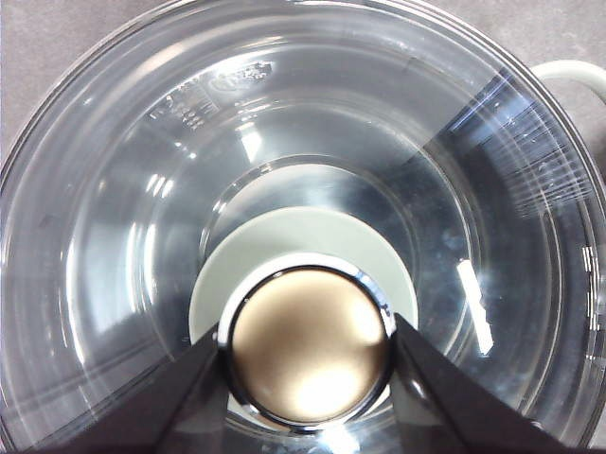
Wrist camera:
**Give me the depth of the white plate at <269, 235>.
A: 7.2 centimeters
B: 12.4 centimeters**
B

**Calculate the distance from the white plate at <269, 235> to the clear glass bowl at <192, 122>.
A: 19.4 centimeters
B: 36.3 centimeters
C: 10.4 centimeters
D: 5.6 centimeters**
C

